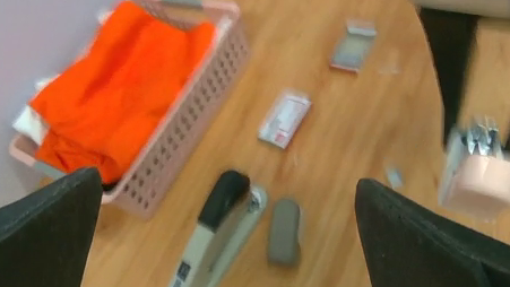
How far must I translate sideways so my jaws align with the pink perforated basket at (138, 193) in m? left: 0.103
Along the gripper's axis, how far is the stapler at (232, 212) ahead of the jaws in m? 0.137
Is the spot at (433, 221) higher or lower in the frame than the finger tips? lower
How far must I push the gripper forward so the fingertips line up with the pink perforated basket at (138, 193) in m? 0.178
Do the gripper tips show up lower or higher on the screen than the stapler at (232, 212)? higher
